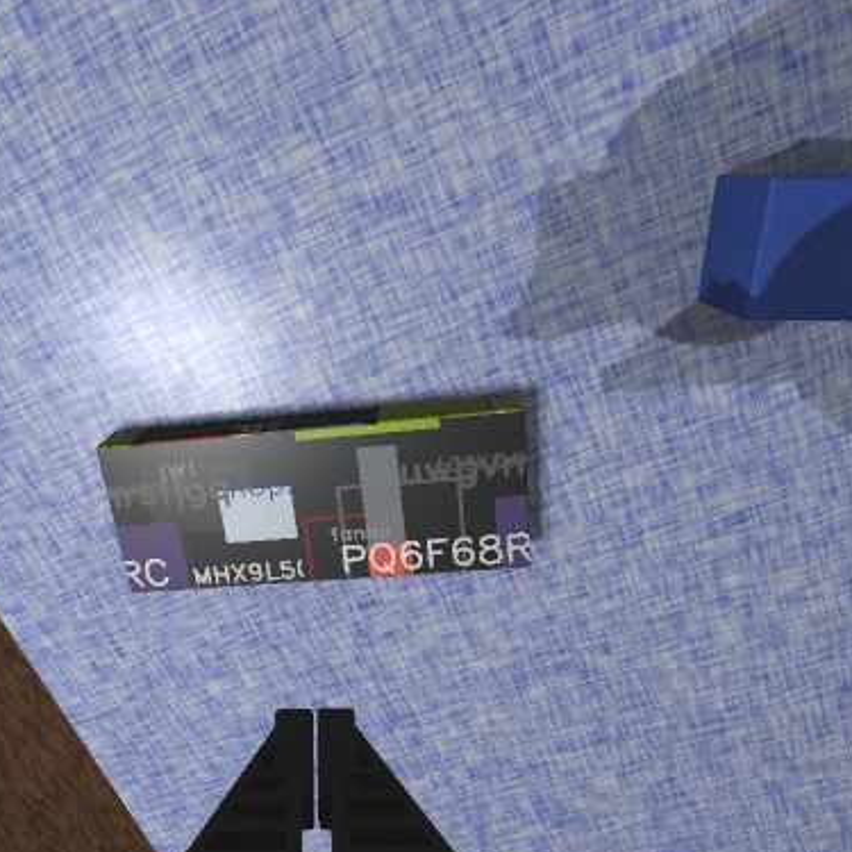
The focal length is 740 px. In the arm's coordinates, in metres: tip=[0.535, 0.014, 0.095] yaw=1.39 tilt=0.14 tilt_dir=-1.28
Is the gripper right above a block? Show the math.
Block: at (809, 244)
Spot straight below the gripper: (357, 456)
Error right in the image ~ 0.149 m
Error up in the image ~ 0.090 m
Image right, in the arm's axes = (cos(yaw), sin(yaw)) = (cos(1.39), sin(1.39)) = (0.180, 0.984)
Image up, in the arm's axes = (-sin(yaw), cos(yaw)) = (-0.984, 0.180)
Move = error right * image right + error up * image up = 0.149 * (0.180, 0.984) + 0.090 * (-0.984, 0.180) = (-0.062, 0.163) m
New position = tip + move = (0.535, 0.014) + (-0.062, 0.163) = (0.473, 0.177) m
Distance to move = sqrt((-0.062)**2 + 0.163**2) = 0.174 m
Lined up (within 0.02 m)? 0.174 >= 0.02, so no
